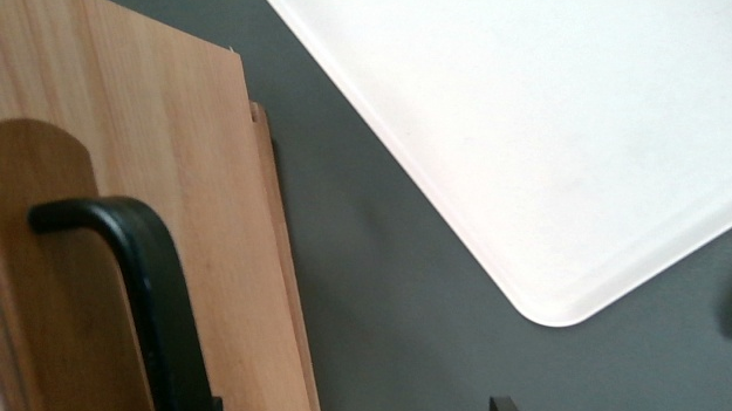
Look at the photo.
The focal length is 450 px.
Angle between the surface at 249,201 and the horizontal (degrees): 86
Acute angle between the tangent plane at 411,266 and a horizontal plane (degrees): 0
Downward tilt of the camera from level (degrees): 68
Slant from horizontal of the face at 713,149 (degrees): 0
